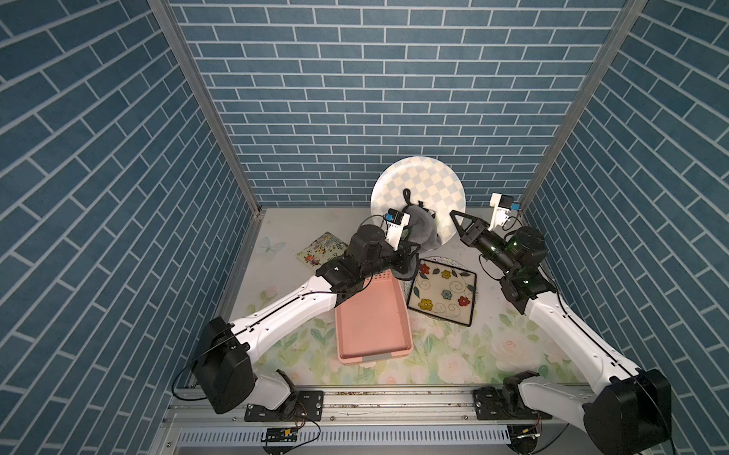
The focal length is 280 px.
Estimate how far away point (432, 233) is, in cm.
68.6
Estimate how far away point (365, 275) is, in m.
0.606
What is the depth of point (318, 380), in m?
0.796
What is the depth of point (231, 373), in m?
0.398
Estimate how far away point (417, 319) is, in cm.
91.2
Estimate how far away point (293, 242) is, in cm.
109.2
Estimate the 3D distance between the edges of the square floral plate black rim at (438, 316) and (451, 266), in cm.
19.0
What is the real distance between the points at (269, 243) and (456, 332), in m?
0.768
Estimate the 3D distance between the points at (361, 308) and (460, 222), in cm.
44.3
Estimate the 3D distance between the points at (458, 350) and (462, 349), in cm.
1.2
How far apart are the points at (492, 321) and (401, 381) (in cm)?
35.4
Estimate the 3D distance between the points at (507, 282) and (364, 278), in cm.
30.7
